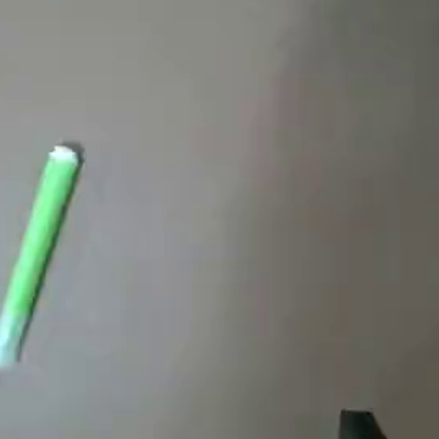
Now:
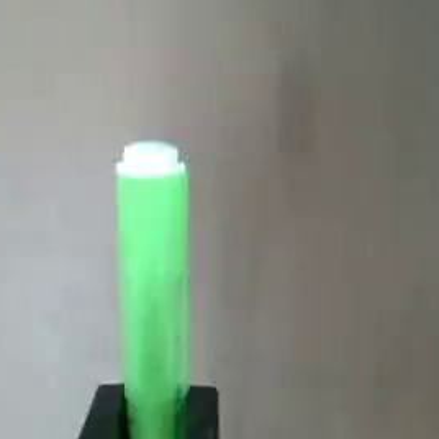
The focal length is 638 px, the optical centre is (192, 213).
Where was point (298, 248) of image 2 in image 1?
[232, 291]
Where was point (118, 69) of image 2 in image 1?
[94, 71]
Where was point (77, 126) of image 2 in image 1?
[41, 118]
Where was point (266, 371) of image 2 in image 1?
[172, 404]
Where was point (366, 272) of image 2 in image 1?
[293, 332]
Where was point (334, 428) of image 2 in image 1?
out of view
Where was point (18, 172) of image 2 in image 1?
out of view
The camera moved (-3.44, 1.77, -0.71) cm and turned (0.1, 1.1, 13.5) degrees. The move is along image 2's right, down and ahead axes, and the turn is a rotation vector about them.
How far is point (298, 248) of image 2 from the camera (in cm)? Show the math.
In image 1: (232, 291)
Lens distortion: small
Corrected for the turn = (232, 291) rotated by (-0.1, -1.1, -13.5) degrees = (237, 282)
Shift in x = 237 - 298 = -61 px
Pixels from centre = 237 - 192 = 45 px
Depth = (focal length * move right - pixels from centre * move ahead) / shift = (638 * (-3.44) - 45 * (-0.71)) / (-61) = (-2194.72 - (-31.95)) / (-61) = -2162.77 / (-61) = 35.5 cm
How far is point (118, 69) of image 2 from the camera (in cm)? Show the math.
In image 1: (94, 71)
Lens distortion: small
Corrected for the turn = (94, 71) rotated by (-0.1, -1.1, -13.5) degrees = (51, 100)
Shift in x = 51 - 118 = -67 px
Pixels from centre = 51 - 192 = -141 px
Depth = (focal length * move right - pixels from centre * move ahead) / shift = (638 * (-3.44) - (-141) * (-0.71)) / (-67) = (-2194.72 - 100.11) / (-67) = -2294.83 / (-67) = 34.3 cm
